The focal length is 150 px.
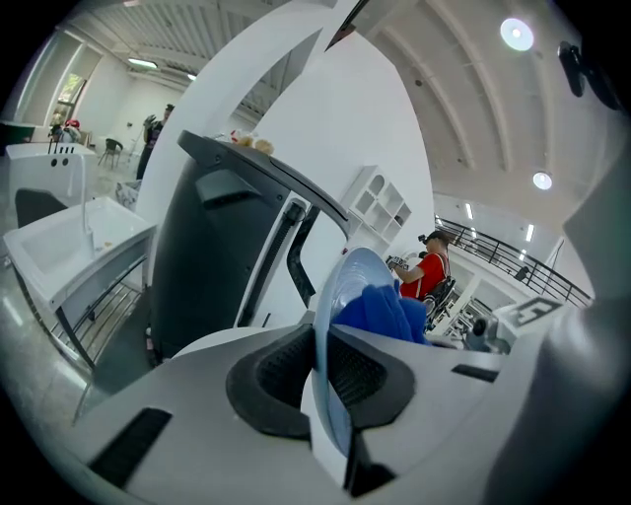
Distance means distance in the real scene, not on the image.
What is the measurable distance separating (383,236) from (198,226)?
220.4 centimetres

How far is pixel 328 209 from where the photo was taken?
489mm

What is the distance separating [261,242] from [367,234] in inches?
76.51

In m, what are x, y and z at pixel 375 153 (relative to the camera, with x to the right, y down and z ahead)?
(0.804, -1.351, 1.733)

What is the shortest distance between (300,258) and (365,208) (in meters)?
1.586

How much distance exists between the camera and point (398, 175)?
1.960m

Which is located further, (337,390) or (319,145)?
(319,145)

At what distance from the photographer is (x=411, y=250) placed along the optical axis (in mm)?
2731

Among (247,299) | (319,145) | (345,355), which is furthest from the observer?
(319,145)

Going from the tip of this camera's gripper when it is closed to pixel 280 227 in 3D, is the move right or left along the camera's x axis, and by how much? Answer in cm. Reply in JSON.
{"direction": "left", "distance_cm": 11.3}

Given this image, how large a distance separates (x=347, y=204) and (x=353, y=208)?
9.5 centimetres

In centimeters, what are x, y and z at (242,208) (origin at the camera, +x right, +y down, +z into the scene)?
(-19.5, -11.6, 36.2)

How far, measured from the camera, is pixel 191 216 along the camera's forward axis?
1.048 ft

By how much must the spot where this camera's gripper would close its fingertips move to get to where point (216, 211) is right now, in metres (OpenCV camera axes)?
(-0.267, -0.160, 0.229)

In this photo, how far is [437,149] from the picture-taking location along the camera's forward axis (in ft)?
11.582

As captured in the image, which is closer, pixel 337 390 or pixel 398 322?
pixel 337 390

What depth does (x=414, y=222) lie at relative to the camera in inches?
96.70

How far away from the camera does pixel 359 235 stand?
207.9 cm

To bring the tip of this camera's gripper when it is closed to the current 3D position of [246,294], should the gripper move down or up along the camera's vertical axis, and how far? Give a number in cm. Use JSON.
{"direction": "down", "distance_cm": 8.9}

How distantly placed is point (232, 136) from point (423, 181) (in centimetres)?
290.8

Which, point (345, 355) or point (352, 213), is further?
point (352, 213)

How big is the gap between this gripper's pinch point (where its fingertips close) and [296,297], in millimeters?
493

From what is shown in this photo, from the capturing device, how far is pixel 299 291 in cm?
57.4

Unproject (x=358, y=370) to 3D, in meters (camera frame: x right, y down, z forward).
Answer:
(0.023, 0.065, 0.068)

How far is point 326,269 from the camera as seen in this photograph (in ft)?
2.043

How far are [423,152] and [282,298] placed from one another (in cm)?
304.3

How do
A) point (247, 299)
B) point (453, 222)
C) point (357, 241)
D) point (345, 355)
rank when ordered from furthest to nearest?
point (453, 222), point (357, 241), point (247, 299), point (345, 355)
